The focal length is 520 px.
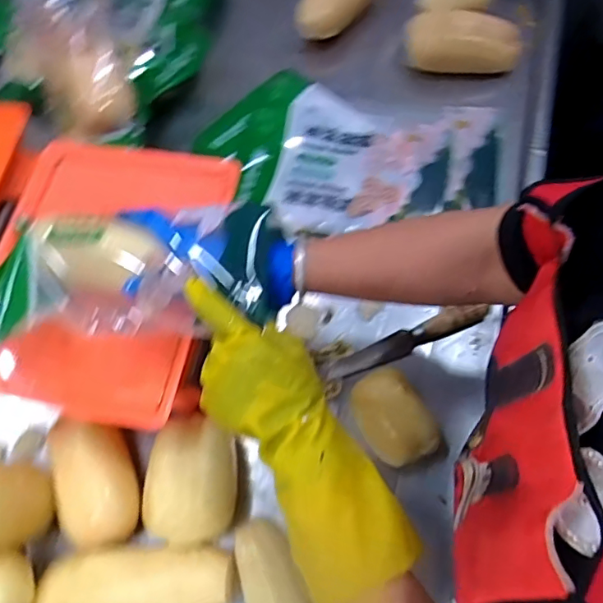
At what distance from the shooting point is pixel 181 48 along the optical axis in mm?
717

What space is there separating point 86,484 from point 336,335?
30.7 cm

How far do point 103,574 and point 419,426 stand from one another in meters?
0.330

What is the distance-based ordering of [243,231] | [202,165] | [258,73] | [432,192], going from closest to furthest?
[243,231]
[202,165]
[432,192]
[258,73]

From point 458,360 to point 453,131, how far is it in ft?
1.038

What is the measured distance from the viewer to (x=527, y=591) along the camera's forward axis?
229 millimetres

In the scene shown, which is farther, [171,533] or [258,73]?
[258,73]

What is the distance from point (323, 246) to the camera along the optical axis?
442 millimetres

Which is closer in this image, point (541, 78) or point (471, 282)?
point (471, 282)

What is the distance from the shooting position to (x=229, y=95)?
32.14 inches

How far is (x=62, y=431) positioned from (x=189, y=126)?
504mm

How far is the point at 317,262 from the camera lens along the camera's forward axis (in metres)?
0.440

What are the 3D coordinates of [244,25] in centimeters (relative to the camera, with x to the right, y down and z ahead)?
(-8.7, -43.1, 81.3)

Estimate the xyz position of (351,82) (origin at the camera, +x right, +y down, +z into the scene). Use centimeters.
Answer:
(8.0, -34.4, 81.3)

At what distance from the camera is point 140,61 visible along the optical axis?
0.744 m

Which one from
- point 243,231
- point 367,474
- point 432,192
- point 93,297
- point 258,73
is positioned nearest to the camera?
point 367,474

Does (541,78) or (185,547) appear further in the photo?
(541,78)

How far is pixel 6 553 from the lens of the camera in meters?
0.493

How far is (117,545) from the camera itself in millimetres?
515

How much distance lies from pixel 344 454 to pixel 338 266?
154 millimetres

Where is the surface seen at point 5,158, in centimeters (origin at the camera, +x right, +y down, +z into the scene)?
(-33.9, -16.4, 61.1)

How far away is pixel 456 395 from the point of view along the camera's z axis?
0.594 m

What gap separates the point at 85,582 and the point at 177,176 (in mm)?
415
